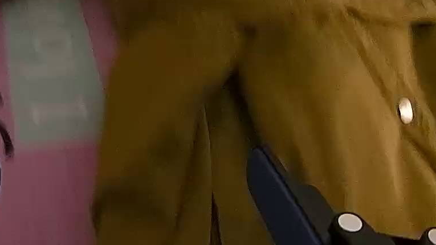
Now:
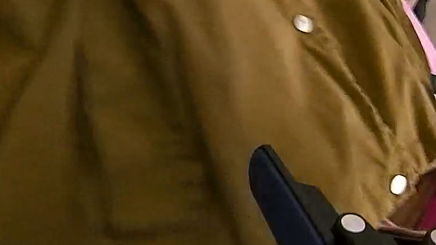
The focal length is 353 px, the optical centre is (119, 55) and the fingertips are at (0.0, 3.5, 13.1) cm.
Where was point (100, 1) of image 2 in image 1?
[228, 146]
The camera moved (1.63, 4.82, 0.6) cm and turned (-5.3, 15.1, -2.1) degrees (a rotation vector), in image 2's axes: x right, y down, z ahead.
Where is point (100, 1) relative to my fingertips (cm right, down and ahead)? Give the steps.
In image 1: (228, 146)
Lens distortion: small
With the camera's turn undone = (228, 146) rotated by (5.3, -15.1, 2.1) degrees = (128, 111)
Disparity in y = 111 - 1 = 110 px
Pixels from centre = 111 - 55 = 56 px
Depth = (focal length × move down - pixels from centre × move ahead) / disparity = (353 × 4.82 - 56 × 0.6) / 110 = (1701.46 - 33.6) / 110 = 1667.86 / 110 = 15.2 cm
Right of the camera = (x - centre x) × depth / focal length = (100 - 119) × 15.2 / 353 = -0.8 cm
Down from the camera = (y - centre y) × depth / focal length = (1 - 55) × 15.2 / 353 = -2.3 cm
Offset = (right, down, depth) - fingertips = (-0.8, -2.3, 15.2) - (0.0, 3.5, 13.1) = (-0.8, -5.8, 2.1) cm
Would closing now pinch that exact spot? no
